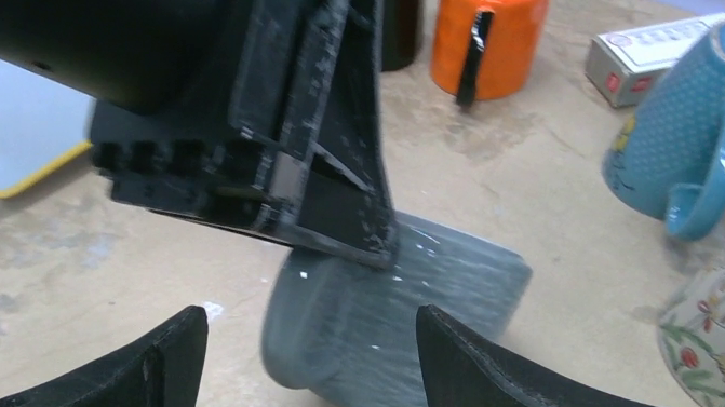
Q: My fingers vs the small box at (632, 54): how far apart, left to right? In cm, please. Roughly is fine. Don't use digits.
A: Right by twenty-five centimetres
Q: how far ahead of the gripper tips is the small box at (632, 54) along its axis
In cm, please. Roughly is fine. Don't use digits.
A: Twenty-seven centimetres
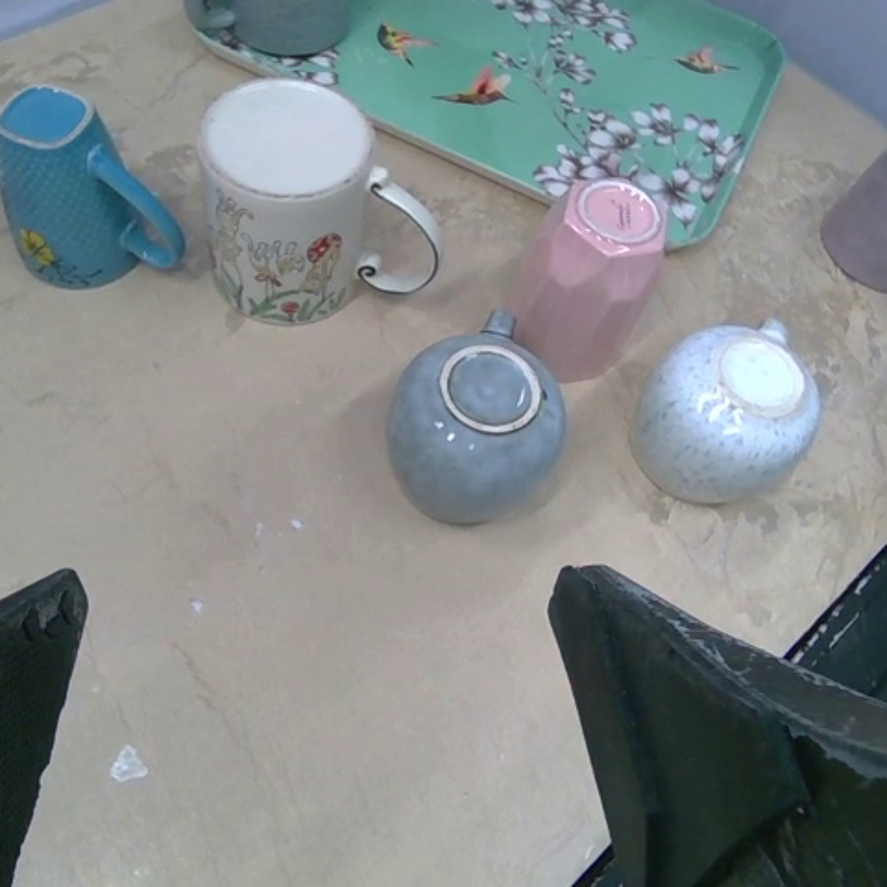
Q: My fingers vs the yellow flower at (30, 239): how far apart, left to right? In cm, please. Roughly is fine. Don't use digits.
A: Left by twenty centimetres
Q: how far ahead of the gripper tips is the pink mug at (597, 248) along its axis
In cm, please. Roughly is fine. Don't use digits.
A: Twenty-nine centimetres
